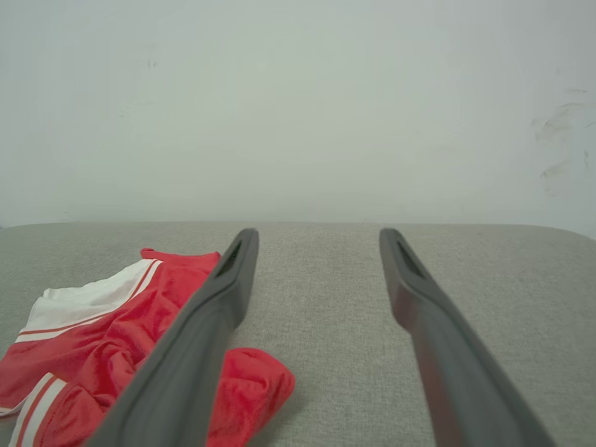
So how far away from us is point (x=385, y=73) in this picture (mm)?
Around 508 mm
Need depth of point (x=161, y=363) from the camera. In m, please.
Around 0.063 m
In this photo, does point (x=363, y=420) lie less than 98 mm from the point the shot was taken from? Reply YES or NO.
NO
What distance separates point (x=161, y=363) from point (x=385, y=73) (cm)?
Around 56.0 cm
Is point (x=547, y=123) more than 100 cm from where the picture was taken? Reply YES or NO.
NO
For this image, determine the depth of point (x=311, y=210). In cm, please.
Around 66.3 cm
